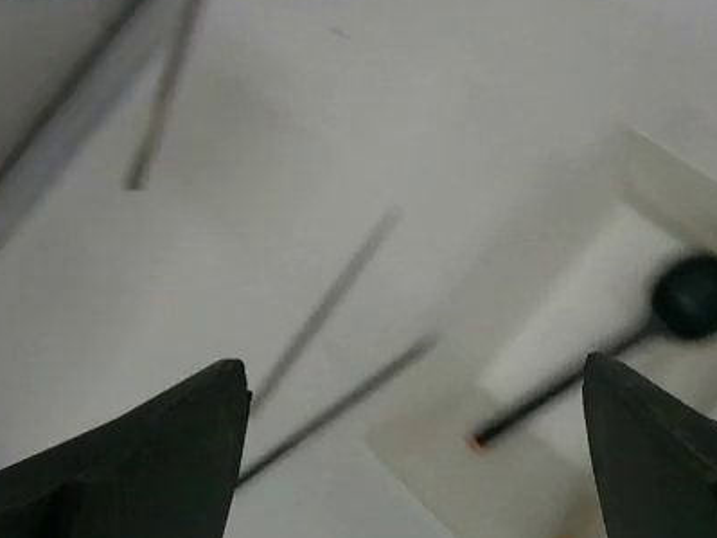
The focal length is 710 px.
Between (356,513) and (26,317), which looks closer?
(356,513)

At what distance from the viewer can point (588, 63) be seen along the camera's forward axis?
1.456 ft

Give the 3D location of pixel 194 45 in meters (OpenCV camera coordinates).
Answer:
(-0.130, -0.179, 0.591)

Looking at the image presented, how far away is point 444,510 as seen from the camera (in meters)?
0.408

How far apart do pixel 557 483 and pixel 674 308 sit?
0.118m

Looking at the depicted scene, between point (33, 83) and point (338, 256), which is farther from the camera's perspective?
point (33, 83)

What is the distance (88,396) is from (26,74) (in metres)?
0.342

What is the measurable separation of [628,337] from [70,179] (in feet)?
1.518

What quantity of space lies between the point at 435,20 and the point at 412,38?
0.068 ft

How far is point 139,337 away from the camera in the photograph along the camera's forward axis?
53.5 cm

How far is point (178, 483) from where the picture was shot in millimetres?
114

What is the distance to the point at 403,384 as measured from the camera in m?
0.440

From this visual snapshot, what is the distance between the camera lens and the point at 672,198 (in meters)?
0.354

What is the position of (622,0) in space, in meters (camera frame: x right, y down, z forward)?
(0.171, -0.174, 0.446)

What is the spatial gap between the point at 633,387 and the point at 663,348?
29.1 centimetres

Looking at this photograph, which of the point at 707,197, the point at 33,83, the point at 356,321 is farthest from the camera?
the point at 33,83

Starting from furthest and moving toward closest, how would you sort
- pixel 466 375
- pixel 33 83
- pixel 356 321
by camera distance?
1. pixel 33 83
2. pixel 356 321
3. pixel 466 375

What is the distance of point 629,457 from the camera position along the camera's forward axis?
10.9cm

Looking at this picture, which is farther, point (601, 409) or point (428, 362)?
point (428, 362)

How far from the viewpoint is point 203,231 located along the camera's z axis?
53.7 cm

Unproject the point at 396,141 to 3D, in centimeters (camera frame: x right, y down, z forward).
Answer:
(2.7, -8.7, 48.9)

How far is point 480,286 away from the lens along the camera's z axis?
0.435m

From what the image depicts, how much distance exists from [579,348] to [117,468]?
1.127 feet
